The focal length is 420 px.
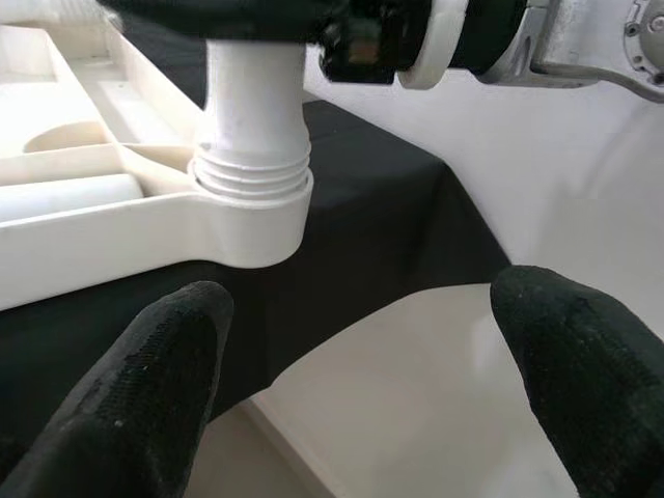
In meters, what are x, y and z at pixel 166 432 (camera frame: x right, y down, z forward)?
(-0.026, 0.028, 0.065)

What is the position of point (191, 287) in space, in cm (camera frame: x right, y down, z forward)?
(-3.2, 0.9, 9.3)

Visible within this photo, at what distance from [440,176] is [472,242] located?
0.208 feet

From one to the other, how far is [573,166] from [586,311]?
0.258 meters

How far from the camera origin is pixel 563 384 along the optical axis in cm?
7.4

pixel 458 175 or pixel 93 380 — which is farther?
pixel 458 175

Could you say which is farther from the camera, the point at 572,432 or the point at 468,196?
the point at 468,196

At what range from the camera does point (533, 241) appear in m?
0.324

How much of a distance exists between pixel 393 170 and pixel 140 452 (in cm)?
30.9

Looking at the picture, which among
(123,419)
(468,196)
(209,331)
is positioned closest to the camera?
(123,419)

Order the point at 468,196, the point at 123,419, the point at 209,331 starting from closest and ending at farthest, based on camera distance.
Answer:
the point at 123,419 → the point at 209,331 → the point at 468,196

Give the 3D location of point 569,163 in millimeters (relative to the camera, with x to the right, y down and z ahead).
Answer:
(162, -59, 292)

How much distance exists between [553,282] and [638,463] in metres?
0.035

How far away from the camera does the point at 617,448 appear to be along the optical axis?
0.061m

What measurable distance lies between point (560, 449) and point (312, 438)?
78.6cm

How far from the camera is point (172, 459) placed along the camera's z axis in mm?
65

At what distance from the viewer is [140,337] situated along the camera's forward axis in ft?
0.225

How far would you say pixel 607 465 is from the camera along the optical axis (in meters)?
0.063

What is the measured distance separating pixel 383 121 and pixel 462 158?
0.093 meters

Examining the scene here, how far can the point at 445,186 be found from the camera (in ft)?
1.200

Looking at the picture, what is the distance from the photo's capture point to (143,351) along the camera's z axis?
0.068 meters

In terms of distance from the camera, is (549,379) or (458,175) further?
(458,175)

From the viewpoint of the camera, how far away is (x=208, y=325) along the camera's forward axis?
3.25 inches
